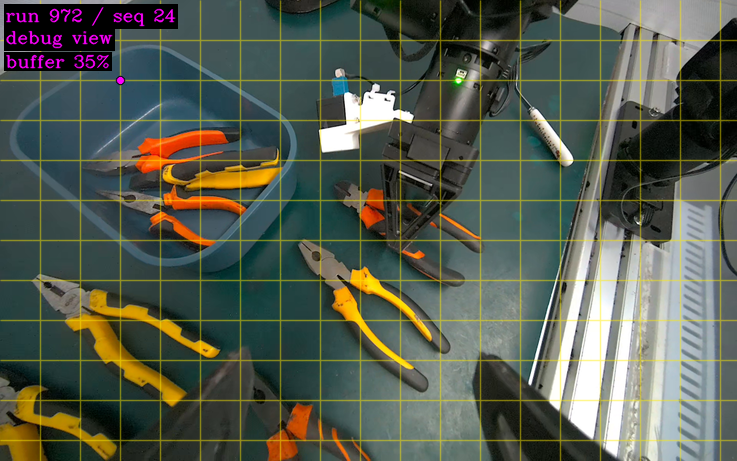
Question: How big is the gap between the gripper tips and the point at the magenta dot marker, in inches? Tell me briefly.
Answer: 15 inches in a straight line.

